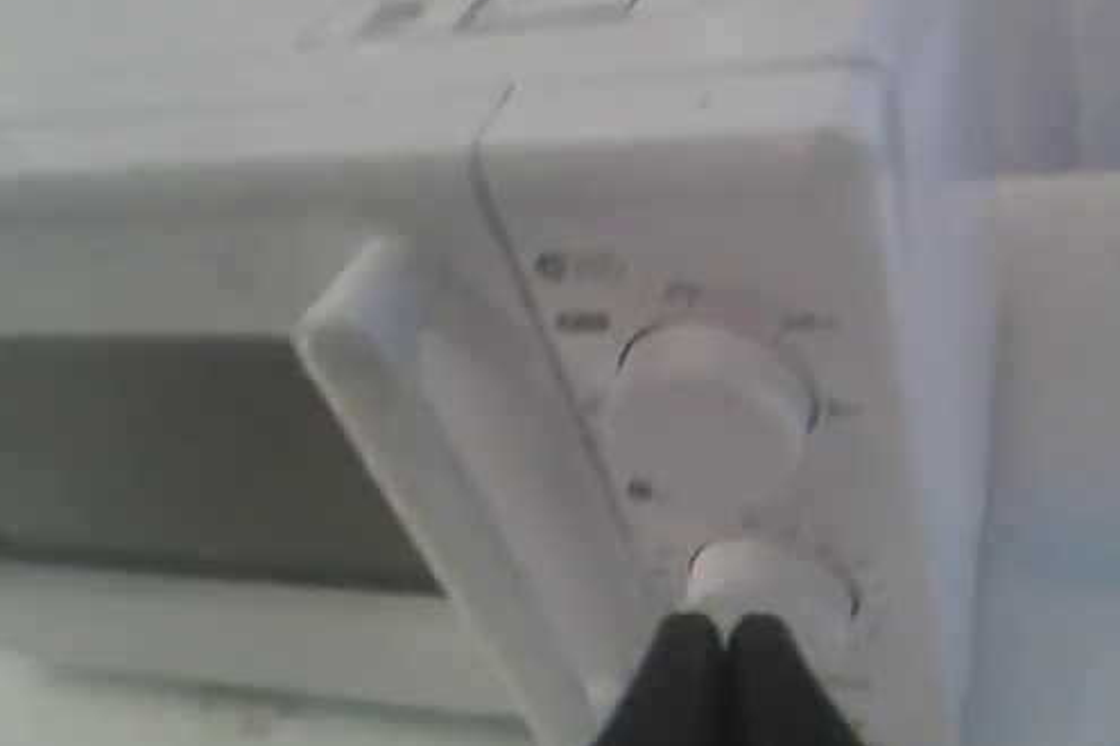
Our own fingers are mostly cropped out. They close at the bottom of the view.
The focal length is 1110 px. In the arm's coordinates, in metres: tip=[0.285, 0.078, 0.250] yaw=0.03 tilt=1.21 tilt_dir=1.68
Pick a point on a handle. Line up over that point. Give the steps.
Handle: at (440, 446)
Spot straight below the gripper: below the image
Error right in the image ≈ -0.072 m
Error up in the image ≈ 0.113 m
Image right, in the arm's axes = (cos(yaw), sin(yaw)) = (cos(0.03), sin(0.03)) = (1.000, 0.030)
Image up, in the arm's axes = (-sin(yaw), cos(yaw)) = (-0.030, 1.000)
Move = error right × image right + error up × image up = -0.072 × (1.000, 0.030) + 0.113 × (-0.030, 1.000) = (-0.075, 0.111) m
New position = tip + move = (0.285, 0.078) + (-0.075, 0.111) = (0.210, 0.189) m
Distance to move = √((-0.075)² + 0.111²) = 0.134 m
Already lined up (within 0.02 m)? 0.134 ≥ 0.02, so no
